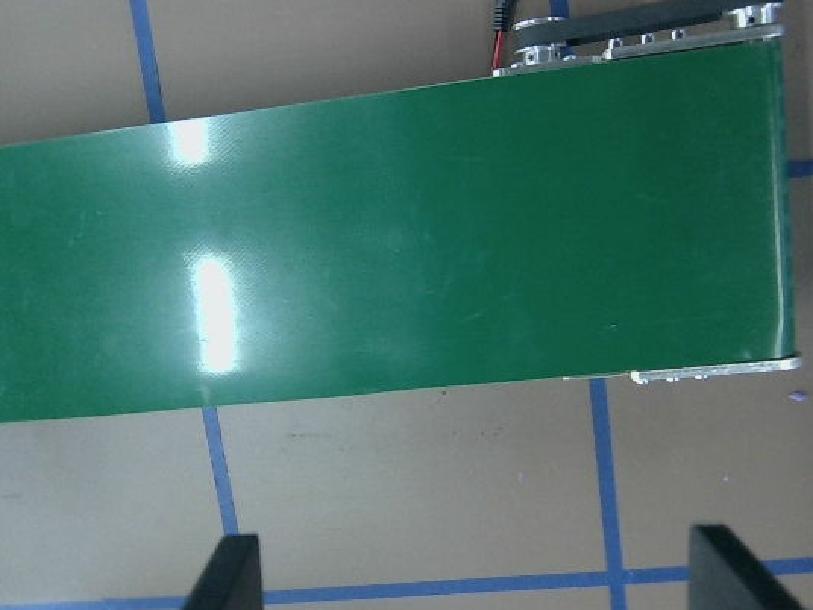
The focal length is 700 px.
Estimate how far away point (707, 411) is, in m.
0.411
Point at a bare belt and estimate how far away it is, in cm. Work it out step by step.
Position in the image: (384, 252)
Endpoints: (344, 99), (367, 392)
Apparent size = sqrt((367 - 344)^2 + (392 - 99)^2) = 294 px
True size ≈ 14.6 cm
Distance = focal length * true size / apparent size = 700 * 14.6 / 294 = 34.8 cm
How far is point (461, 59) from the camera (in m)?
0.395
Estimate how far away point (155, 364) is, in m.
0.369
